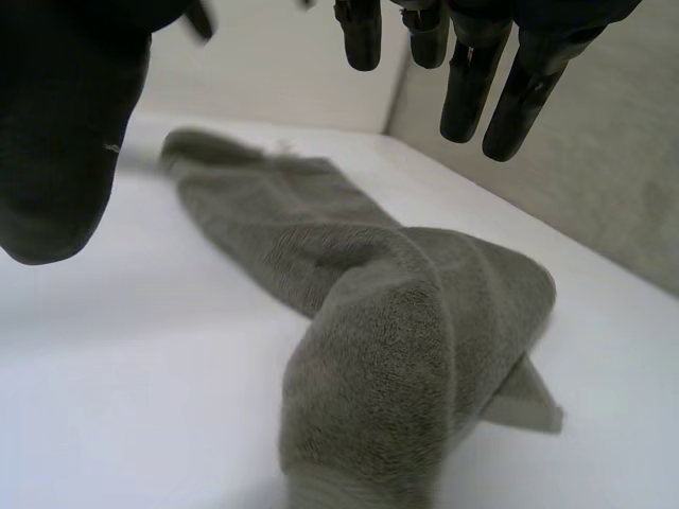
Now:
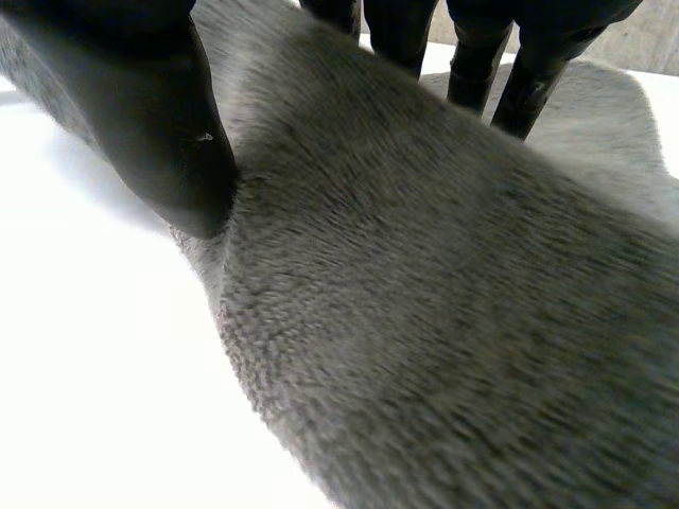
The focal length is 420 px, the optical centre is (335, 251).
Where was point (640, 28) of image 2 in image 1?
[590, 215]
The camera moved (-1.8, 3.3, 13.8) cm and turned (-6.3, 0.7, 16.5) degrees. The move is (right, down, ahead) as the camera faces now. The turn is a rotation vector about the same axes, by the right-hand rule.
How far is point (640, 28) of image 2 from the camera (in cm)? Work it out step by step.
In image 1: (590, 215)
Lens distortion: small
Without the rotation = (590, 215) rotated by (6.3, -0.7, -16.5) degrees = (562, 97)
Shift in x = 562 - 640 = -78 px
Pixels from centre = 562 - 335 = 227 px
Depth = (focal length * move right - pixels from centre * move ahead) / shift = (420 * (-1.8) - 227 * 13.8) / (-78) = (-756 - 3132.6) / (-78) = -3888.6 / (-78) = 49.9 cm
